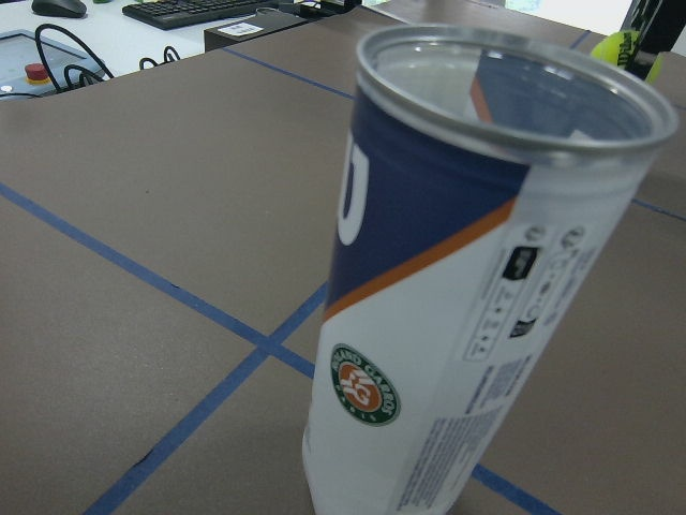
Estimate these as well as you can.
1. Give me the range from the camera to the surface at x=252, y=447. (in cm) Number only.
26.2
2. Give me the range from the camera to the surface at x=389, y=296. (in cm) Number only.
13.6
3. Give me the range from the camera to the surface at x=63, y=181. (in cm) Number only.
42.2
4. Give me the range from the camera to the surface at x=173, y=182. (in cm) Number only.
44.3
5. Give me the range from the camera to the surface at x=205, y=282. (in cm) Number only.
35.2
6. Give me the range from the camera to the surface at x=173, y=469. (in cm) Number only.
24.8
